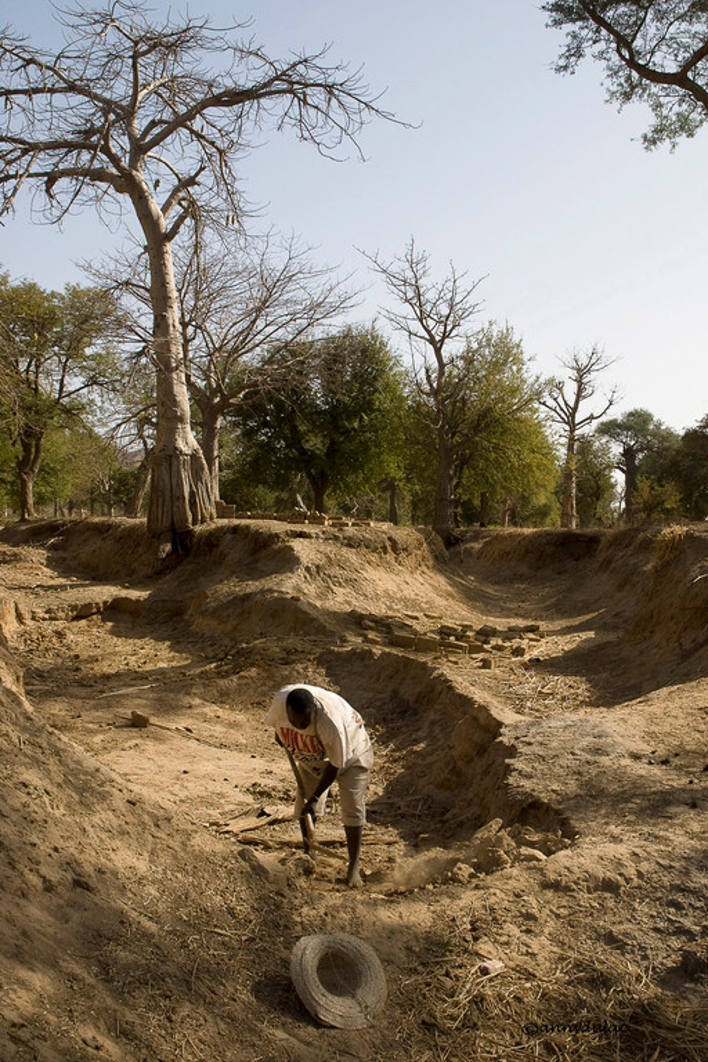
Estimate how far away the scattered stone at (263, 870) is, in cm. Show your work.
Edges: (239, 849), (287, 886)
Physical size ≈ 32.7 cm
Apparent size = √((287 − 239)² + (886 − 849)²) = 61 px
Focal length ≈ 780 px
Distance from the camera = focal length × physical size ÷ apparent size = 780 × 32.7 ÷ 61 = 418.1 cm
